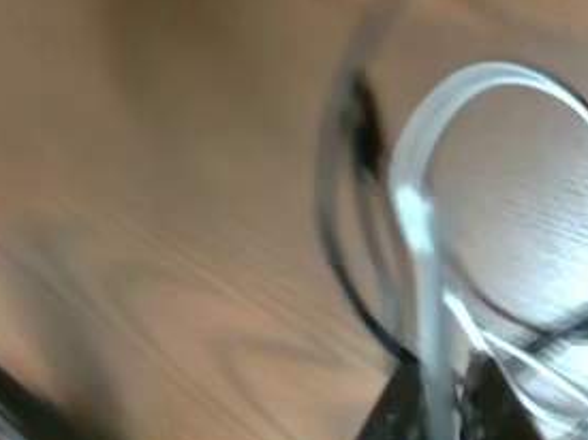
(1) Report the depth value at the spot at pixel x=264, y=423. Answer in cm.
Solution: roughly 42.8 centimeters
(2) how far away is the spot at pixel x=189, y=129 from the camera in this shot
Answer in cm.
Solution: roughly 40.2 centimeters
(3) Find the distance between the spot at pixel x=377, y=250 and the camera. Answer in cm.
Solution: roughly 32.5 centimeters
(4) For this image, determine the depth of the spot at pixel x=345, y=280. Answer in cm.
Solution: roughly 34.5 centimeters
(5) Work out how far the spot at pixel x=148, y=402 is from the camera's viewpoint. Answer in cm.
Solution: roughly 52.2 centimeters
(6) Quick one: the spot at pixel x=283, y=398 or the spot at pixel x=150, y=436, which is farther out from the camera?
Solution: the spot at pixel x=150, y=436
(7) What distance separates the spot at pixel x=345, y=280 from the spot at pixel x=377, y=250, in cm?
Solution: roughly 2.9 centimeters
(8) how far is the spot at pixel x=264, y=423 from the spot at pixel x=189, y=129 in real life
Answer in cm.
Solution: roughly 17.7 centimeters
